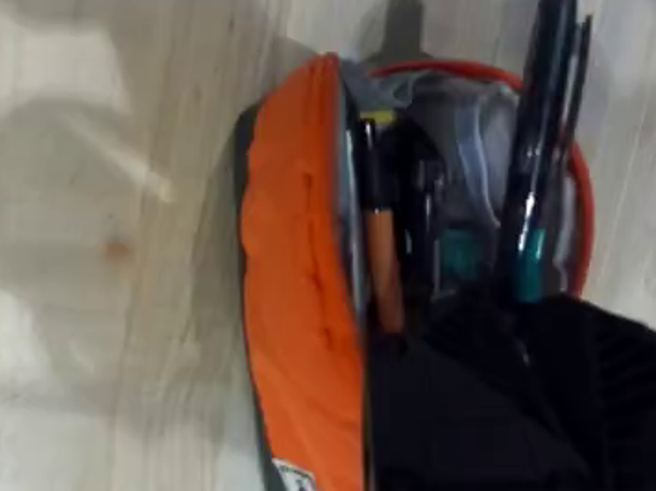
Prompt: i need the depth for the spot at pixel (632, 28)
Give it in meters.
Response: 0.316

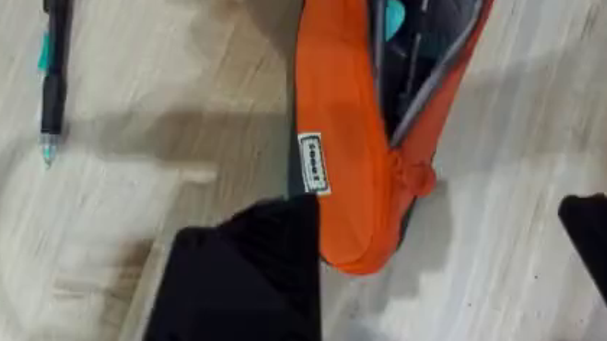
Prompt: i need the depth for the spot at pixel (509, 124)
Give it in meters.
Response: 0.380

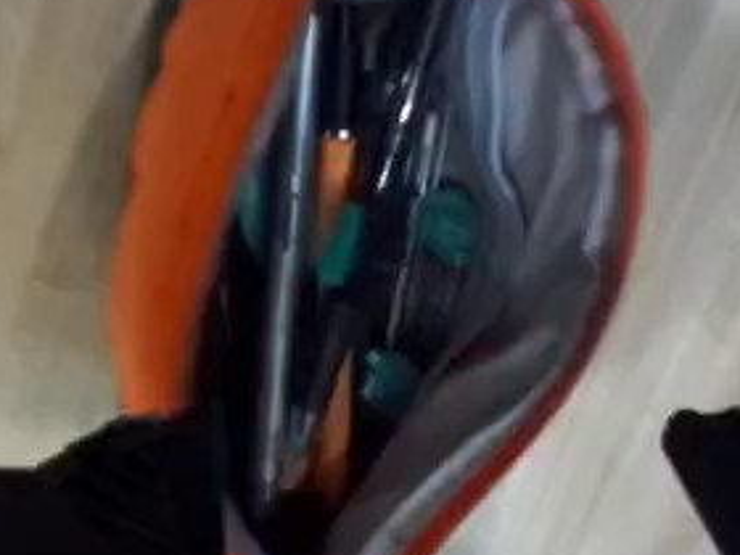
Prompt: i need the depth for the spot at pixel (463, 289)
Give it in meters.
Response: 0.290

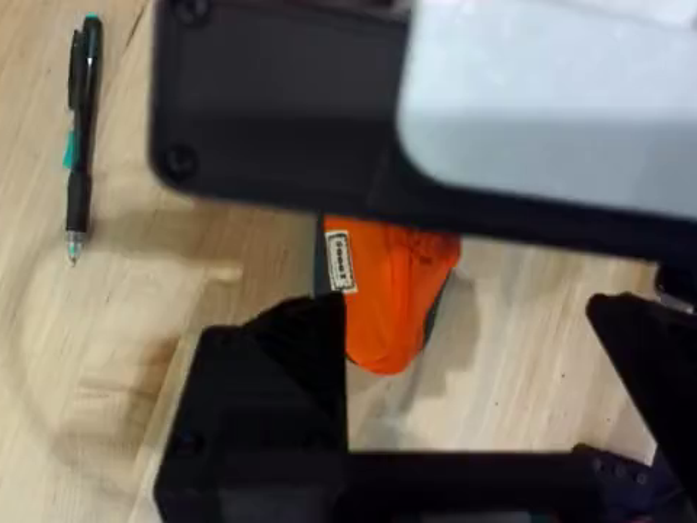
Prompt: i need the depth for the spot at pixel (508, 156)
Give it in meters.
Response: 0.091

